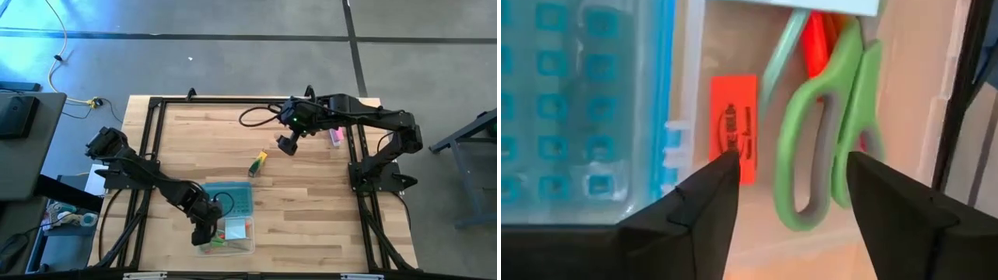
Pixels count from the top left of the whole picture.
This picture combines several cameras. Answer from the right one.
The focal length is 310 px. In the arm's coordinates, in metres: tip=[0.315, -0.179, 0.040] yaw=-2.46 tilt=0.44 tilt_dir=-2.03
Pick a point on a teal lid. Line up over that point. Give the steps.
Teal lid: at (553, 82)
Where the gripper would land: (749, 133)
Gap right in the image ≈ -0.083 m
Gap up in the image ≈ 0.030 m
Image right, in the arm's axes = (cos(yaw), sin(yaw)) = (cos(-2.46), sin(-2.46)) = (-0.777, -0.630)
Image up, in the arm's axes = (-sin(yaw), cos(yaw)) = (0.630, -0.777)
Move = gap right × image right + gap up × image up = -0.083 × (-0.777, -0.630) + 0.030 × (0.630, -0.777) = (0.083, 0.029) m
Goal = tip + move = (0.315, -0.179) + (0.083, 0.029) = (0.398, -0.150) m
Length of the move = √(0.083² + 0.029²) = 0.088 m
Lined up to begin with (within 0.02 m)? 0.088 ≥ 0.02, so no
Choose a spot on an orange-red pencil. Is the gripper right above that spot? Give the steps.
Orange-red pencil: at (816, 35)
Where the gripper would land: (749, 133)
Gap right in the image ≈ 0.028 m
Gap up in the image ≈ 0.050 m
Image right, in the arm's axes = (cos(yaw), sin(yaw)) = (cos(-2.46), sin(-2.46)) = (-0.777, -0.630)
Image up, in the arm's axes = (-sin(yaw), cos(yaw)) = (0.630, -0.777)
Move = gap right × image right + gap up × image up = 0.028 × (-0.777, -0.630) + 0.050 × (0.630, -0.777) = (0.010, -0.056) m
Goal = tip + move = (0.315, -0.179) + (0.010, -0.056) = (0.325, -0.235) m
Length of the move = √(0.010² + (-0.056)²) = 0.057 m
Lined up (within 0.02 m)? 0.057 ≥ 0.02, so no
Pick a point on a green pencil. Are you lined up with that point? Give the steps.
Green pencil: at (783, 57)
Where the gripper would land: (749, 133)
Gap right in the image ≈ 0.011 m
Gap up in the image ≈ 0.039 m
Image right, in the arm's axes = (cos(yaw), sin(yaw)) = (cos(-2.46), sin(-2.46)) = (-0.777, -0.630)
Image up, in the arm's axes = (-sin(yaw), cos(yaw)) = (0.630, -0.777)
Move = gap right × image right + gap up × image up = 0.011 × (-0.777, -0.630) + 0.039 × (0.630, -0.777) = (0.016, -0.037) m
Goal = tip + move = (0.315, -0.179) + (0.016, -0.037) = (0.331, -0.216) m
Length of the move = √(0.016² + (-0.037)²) = 0.040 m
Lined up (within 0.02 m)? 0.040 ≥ 0.02, so no
